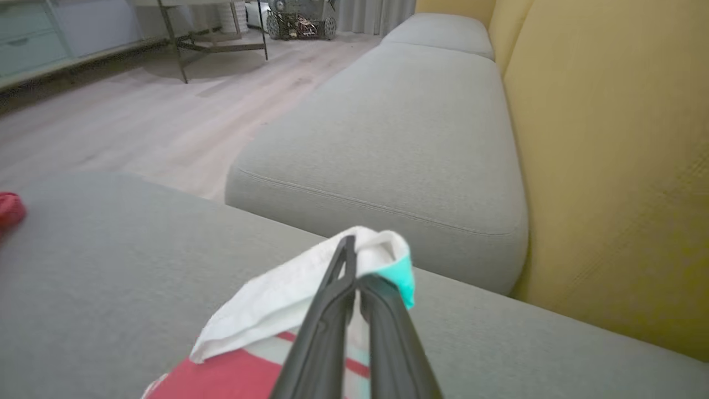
1. Let me know the depth of point column 434, row 267.
About 436mm
2. Let me know the depth of point column 527, row 72.
About 774mm
3. Let me know the depth of point column 641, row 114.
About 286mm
